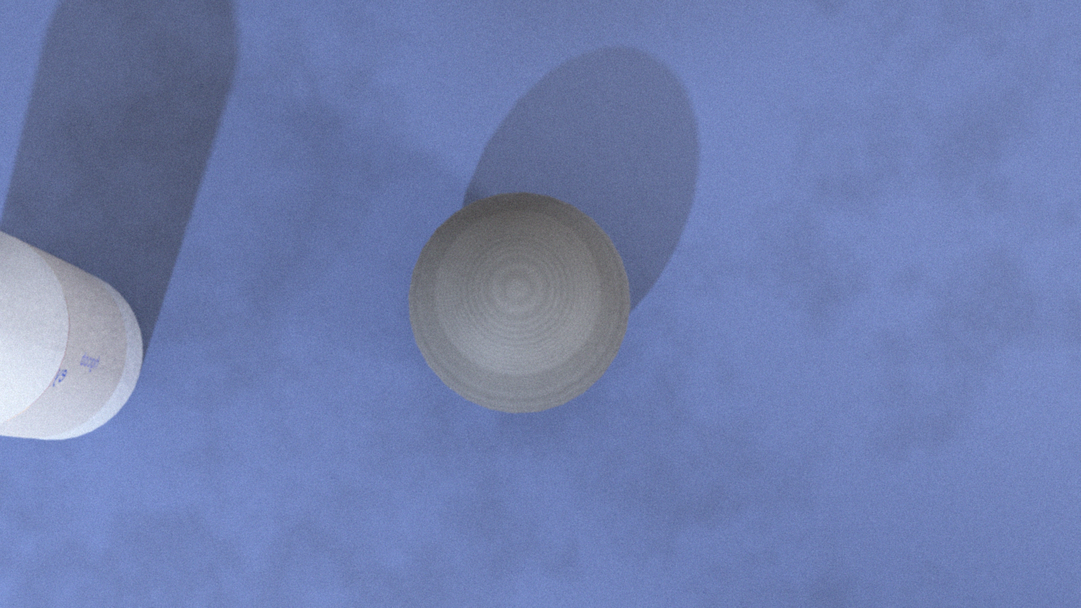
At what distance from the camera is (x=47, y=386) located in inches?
13.11

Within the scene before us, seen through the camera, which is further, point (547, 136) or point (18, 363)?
point (547, 136)

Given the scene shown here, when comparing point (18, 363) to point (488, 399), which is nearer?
point (18, 363)

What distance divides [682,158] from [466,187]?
0.06 metres

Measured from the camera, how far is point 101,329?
359 mm

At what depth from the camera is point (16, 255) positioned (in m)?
0.32

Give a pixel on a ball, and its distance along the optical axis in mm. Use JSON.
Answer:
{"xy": [519, 302], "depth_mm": 342}

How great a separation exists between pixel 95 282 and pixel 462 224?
96 millimetres

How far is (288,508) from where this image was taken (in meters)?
0.39

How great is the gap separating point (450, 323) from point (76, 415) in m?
0.10

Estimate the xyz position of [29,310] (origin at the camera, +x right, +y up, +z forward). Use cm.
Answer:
(-10.8, -0.1, 31.9)

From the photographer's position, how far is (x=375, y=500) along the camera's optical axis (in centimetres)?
39.0

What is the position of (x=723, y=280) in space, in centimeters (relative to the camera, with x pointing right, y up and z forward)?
(4.8, 0.6, 39.7)

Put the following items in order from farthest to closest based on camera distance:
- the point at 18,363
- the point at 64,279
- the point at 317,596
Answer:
1. the point at 317,596
2. the point at 64,279
3. the point at 18,363

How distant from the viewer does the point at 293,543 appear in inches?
15.32

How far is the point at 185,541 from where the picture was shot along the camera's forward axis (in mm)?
389

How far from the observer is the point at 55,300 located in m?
0.33

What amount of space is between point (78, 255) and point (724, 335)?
6.78 inches
